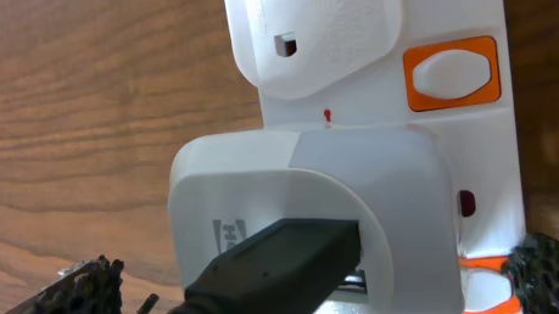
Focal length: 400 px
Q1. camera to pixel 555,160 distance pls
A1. 4.1 inches.

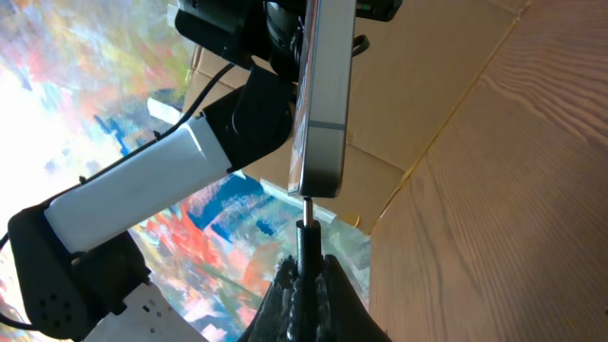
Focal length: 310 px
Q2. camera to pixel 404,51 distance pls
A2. 25.5 inches.

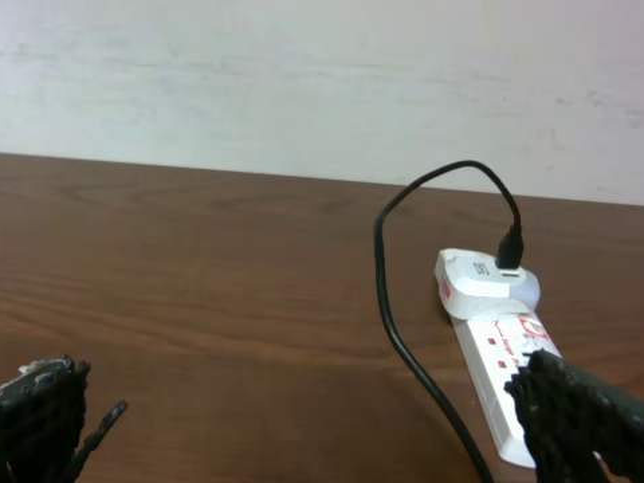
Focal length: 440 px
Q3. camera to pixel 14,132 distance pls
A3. 22.9 inches.

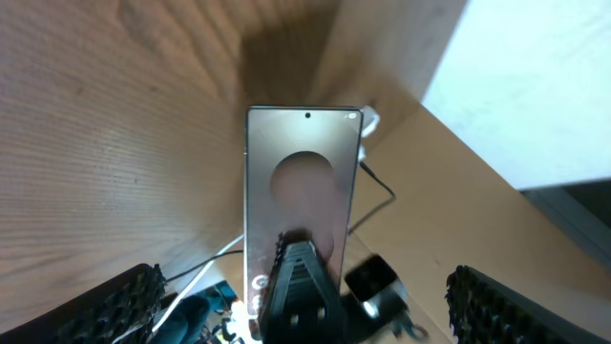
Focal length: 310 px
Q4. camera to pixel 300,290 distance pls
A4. 8.6 inches.

